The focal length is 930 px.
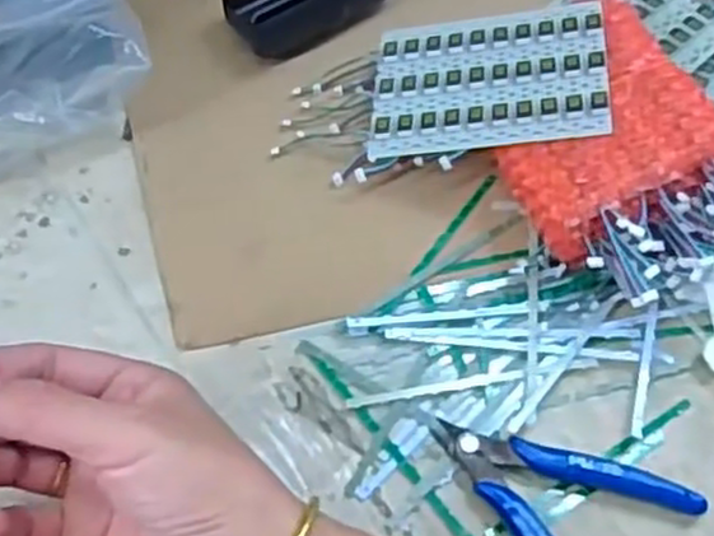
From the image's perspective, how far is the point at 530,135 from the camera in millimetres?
484

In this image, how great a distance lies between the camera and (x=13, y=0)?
1.447 ft

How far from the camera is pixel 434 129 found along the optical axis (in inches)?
19.73

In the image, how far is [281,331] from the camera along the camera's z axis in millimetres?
467

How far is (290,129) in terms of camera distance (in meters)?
0.527

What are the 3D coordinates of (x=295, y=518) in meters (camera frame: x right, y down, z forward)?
(-0.021, 0.086, 0.325)

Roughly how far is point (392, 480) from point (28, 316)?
19.3cm

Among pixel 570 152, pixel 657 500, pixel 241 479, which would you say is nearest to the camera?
pixel 241 479

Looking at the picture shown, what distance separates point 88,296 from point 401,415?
166 mm

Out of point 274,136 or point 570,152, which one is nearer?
point 570,152

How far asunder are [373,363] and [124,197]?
163 mm

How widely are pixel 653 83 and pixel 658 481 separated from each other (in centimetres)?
20.2

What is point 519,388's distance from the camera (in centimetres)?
45.3

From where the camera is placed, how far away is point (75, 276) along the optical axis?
0.472 m

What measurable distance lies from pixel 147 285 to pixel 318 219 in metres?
0.098

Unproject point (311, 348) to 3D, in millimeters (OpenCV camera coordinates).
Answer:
(-22, 39, 459)

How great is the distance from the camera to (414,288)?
1.575 feet

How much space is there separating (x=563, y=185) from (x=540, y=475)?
5.54 inches

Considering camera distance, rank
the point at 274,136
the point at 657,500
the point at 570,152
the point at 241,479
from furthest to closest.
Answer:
the point at 274,136, the point at 570,152, the point at 657,500, the point at 241,479

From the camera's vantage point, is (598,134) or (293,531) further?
(598,134)

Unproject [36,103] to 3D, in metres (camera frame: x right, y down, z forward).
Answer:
(-0.164, -0.084, 0.476)

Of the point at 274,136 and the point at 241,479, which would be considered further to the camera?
the point at 274,136

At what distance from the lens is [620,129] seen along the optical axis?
471 millimetres
